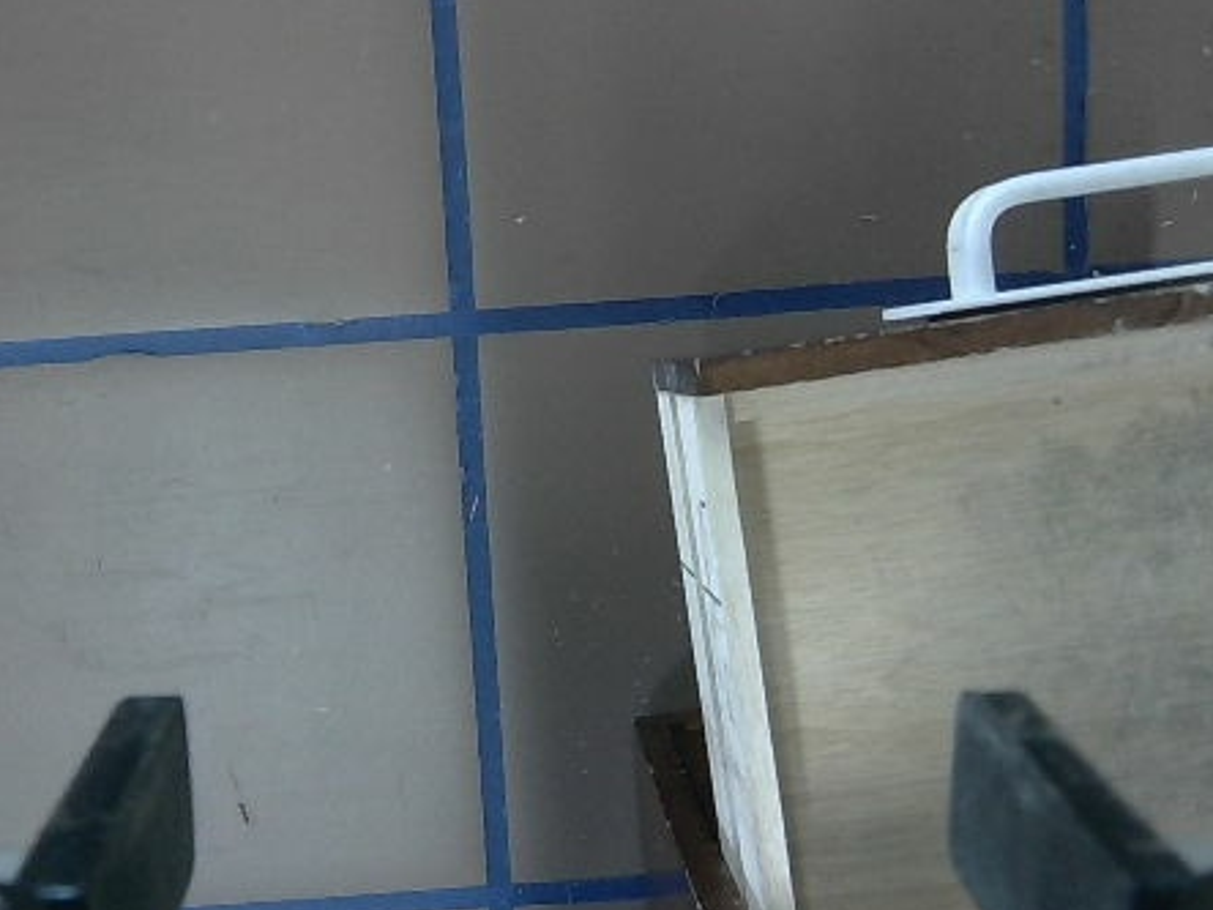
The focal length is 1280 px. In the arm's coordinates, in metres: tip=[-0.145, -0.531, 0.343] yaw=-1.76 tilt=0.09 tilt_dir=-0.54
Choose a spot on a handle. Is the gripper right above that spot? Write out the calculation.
Handle: pixel (1206, 162)
Where the gripper would land: (498, 394)
Gap right in the image ≈ 0.191 m
Gap up in the image ≈ 0.078 m
Image right, in the arm's axes = (cos(yaw), sin(yaw)) = (cos(-1.76), sin(-1.76)) = (-0.188, -0.982)
Image up, in the arm's axes = (-sin(yaw), cos(yaw)) = (0.982, -0.188)
Move = gap right · image right + gap up · image up = 0.191 · (-0.188, -0.982) + 0.078 · (0.982, -0.188) = (0.041, -0.202) m
New position = tip + move = (-0.145, -0.531) + (0.041, -0.202) = (-0.104, -0.733) m
Distance to move = √(0.041² + (-0.202)²) = 0.206 m
Lined up (within 0.02 m)? 0.206 ≥ 0.02, so no
